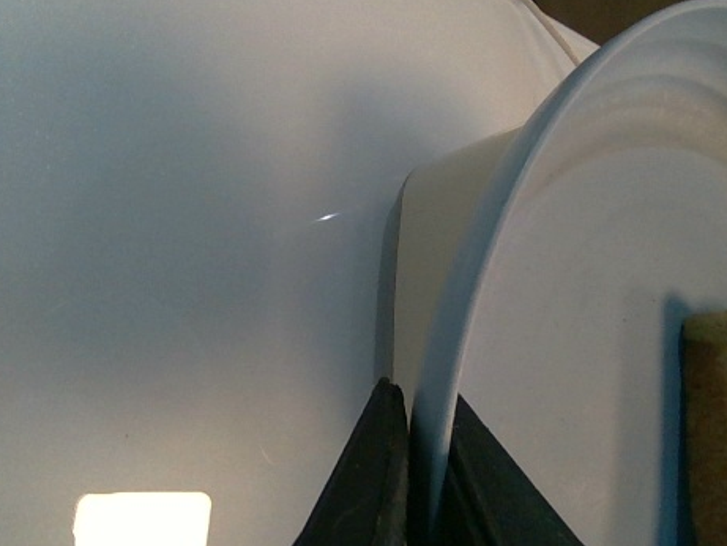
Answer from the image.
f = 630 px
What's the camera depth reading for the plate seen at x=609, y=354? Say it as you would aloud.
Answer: Five inches.
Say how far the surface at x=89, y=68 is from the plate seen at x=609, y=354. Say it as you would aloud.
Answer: Thirteen inches.
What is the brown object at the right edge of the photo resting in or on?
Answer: The white dish
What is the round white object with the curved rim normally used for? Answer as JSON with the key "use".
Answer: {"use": "holding or serving food"}
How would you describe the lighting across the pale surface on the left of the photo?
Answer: It is dim and uneven, with soft bluish shadows and a very bright patch near the bottom.
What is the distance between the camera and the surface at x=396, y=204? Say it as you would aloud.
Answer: Eighteen inches.
